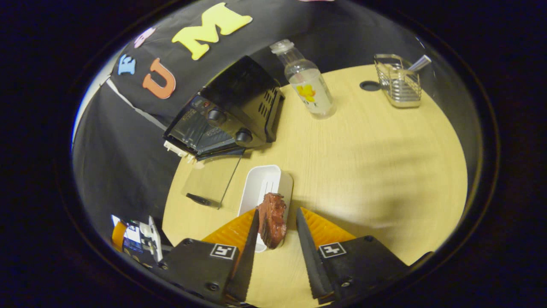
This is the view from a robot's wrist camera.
white tray pixel: (264, 188)
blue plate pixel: blue plate not visible
the food distance from viewpoint: 108 mm
